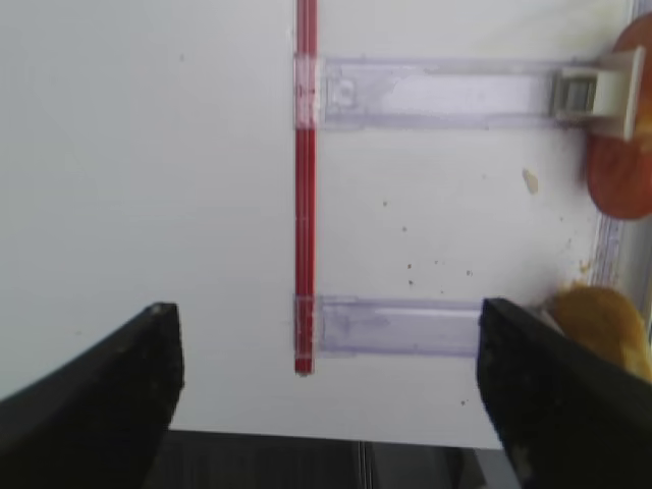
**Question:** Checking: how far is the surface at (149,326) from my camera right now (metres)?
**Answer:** 0.103 m, roughly.

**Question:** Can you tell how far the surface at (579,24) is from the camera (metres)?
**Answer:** Looks like 0.251 m.

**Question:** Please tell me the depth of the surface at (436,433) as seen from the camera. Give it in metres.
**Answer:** The camera is 0.315 m from the surface at (436,433).

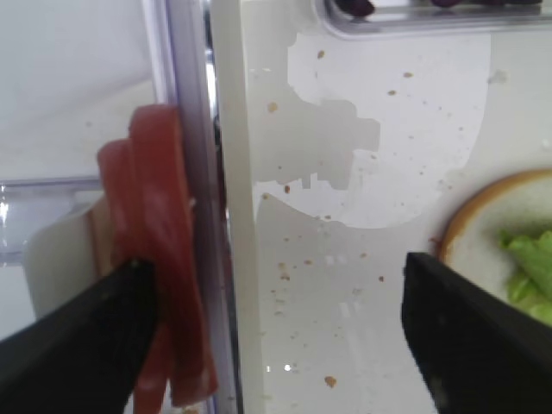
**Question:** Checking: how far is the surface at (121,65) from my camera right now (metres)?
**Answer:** 0.150 m, roughly.

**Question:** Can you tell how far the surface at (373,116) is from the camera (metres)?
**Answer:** Looks like 0.159 m.

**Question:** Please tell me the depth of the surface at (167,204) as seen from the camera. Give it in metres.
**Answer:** The camera is 0.105 m from the surface at (167,204).

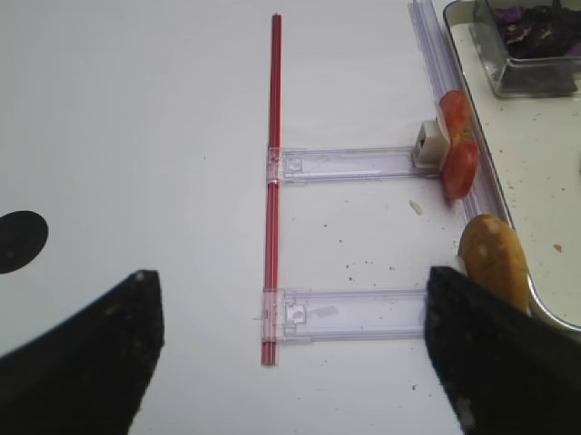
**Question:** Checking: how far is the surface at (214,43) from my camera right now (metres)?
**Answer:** 0.509 m, roughly.

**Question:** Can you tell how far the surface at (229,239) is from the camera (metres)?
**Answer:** Looks like 0.371 m.

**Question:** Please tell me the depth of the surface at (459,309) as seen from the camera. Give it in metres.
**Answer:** The camera is 0.094 m from the surface at (459,309).

